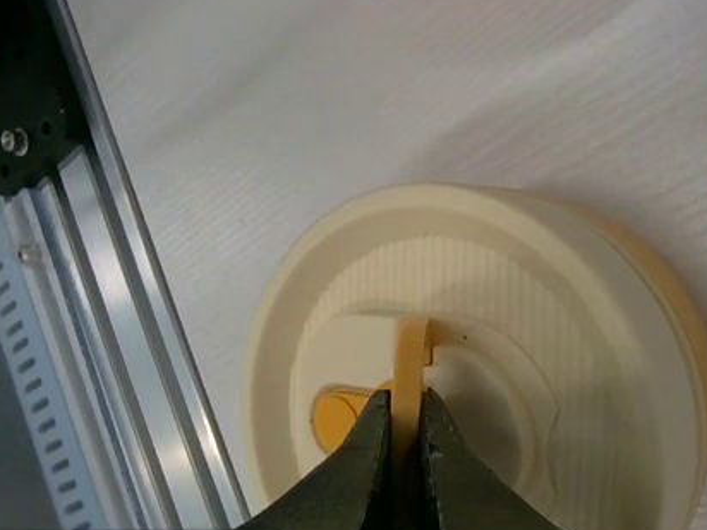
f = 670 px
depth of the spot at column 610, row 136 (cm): 18.7
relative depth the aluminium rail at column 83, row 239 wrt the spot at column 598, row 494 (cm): 20.4
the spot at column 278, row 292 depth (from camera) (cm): 17.6
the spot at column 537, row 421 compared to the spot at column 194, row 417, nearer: spot at column 537, row 421
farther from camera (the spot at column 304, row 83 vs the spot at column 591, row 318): spot at column 304, row 83
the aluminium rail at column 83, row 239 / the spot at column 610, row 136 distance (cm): 24.8
